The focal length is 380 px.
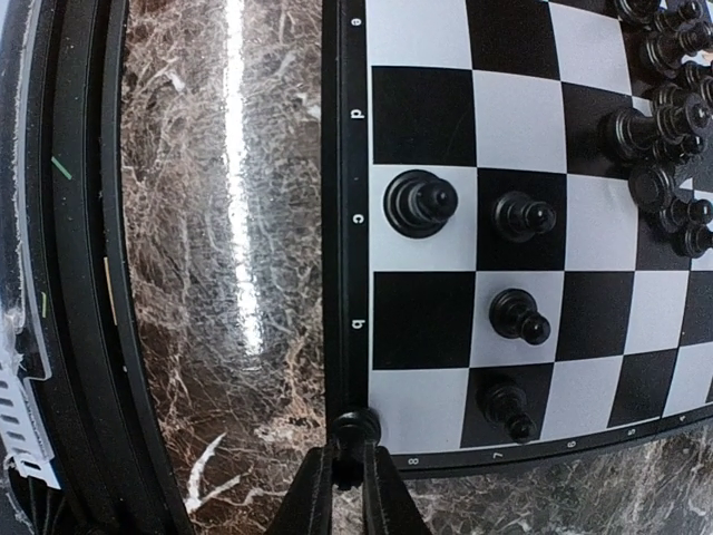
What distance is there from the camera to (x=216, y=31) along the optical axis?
12.0cm

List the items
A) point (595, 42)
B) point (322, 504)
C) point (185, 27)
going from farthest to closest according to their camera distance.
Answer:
1. point (185, 27)
2. point (595, 42)
3. point (322, 504)

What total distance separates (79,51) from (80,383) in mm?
150

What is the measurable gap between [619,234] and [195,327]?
0.156 metres

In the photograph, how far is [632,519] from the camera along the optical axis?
0.142 meters

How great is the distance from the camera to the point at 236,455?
0.142 m

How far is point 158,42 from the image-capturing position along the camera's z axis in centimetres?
12.1

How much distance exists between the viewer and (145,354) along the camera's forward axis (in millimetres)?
138

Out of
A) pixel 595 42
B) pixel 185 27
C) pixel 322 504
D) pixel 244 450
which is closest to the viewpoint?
pixel 322 504

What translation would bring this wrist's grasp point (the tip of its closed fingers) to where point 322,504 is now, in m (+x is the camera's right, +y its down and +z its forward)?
(-0.005, -0.005, -0.027)

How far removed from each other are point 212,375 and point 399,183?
0.099 metres

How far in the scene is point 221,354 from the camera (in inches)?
5.35

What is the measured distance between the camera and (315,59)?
0.395ft

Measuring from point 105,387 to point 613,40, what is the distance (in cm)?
24.8

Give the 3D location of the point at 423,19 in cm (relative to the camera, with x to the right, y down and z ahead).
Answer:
(2.4, -7.8, 10.1)

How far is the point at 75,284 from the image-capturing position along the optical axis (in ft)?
0.443

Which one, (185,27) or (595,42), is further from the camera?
(185,27)

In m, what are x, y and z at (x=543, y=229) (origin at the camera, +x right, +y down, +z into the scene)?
(0.050, -0.010, 0.088)

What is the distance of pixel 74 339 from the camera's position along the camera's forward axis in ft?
0.454

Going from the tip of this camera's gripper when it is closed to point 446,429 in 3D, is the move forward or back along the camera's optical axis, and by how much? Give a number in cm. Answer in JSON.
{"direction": "forward", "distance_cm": 2.6}

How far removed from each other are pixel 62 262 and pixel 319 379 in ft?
0.395

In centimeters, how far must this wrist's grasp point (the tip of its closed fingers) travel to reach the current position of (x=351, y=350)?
3.5

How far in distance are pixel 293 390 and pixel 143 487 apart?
3.99 inches

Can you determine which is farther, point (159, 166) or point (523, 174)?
point (159, 166)

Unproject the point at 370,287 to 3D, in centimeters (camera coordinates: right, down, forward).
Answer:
(0.7, 0.6, 11.4)

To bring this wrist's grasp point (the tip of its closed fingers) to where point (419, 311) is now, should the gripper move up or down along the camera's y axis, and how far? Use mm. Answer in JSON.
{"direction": "up", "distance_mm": 39}

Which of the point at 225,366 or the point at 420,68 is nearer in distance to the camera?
the point at 420,68
